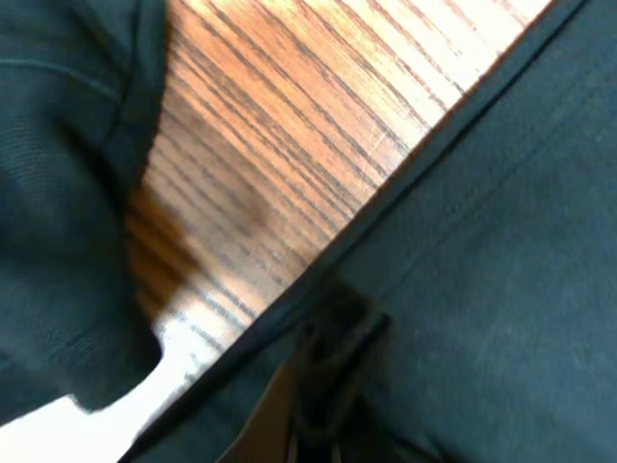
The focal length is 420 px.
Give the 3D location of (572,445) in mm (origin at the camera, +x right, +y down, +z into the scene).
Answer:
(83, 67, 128)

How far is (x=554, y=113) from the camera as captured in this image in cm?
11.4

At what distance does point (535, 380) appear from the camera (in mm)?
125

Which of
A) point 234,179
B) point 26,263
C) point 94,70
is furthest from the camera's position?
point 234,179

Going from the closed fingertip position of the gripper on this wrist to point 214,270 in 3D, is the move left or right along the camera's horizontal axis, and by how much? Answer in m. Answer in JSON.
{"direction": "left", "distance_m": 0.028}

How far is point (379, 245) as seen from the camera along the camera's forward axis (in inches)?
4.75

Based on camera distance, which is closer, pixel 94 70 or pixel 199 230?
pixel 94 70

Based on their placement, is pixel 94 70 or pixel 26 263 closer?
pixel 26 263

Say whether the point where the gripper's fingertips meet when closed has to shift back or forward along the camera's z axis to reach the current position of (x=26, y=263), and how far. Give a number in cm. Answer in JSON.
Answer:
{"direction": "back", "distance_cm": 1.8}

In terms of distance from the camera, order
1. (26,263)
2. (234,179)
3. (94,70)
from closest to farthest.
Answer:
(26,263) < (94,70) < (234,179)

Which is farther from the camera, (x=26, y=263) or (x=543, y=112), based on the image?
(x=543, y=112)

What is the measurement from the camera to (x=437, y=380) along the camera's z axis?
126mm

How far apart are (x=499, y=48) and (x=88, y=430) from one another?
6.48 inches

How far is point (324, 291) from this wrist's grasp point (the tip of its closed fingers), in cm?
3.2

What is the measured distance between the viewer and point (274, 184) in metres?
0.119

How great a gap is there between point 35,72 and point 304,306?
8.7 centimetres

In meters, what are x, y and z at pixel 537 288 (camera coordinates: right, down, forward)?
(0.068, 0.017, 0.122)

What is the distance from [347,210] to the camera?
0.119m

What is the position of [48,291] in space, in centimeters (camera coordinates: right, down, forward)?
(-4.7, 1.1, 7.6)

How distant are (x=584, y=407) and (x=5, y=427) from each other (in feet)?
0.583

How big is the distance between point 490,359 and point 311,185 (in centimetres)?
7.5

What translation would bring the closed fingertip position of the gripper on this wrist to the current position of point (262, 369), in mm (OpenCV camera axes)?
(-15, 7, 29)

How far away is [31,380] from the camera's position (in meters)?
0.117

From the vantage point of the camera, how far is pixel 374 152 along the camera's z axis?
0.385ft

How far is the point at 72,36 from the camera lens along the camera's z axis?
0.319 ft

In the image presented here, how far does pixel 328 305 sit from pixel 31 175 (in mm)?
80

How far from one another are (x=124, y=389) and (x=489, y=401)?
0.104 metres
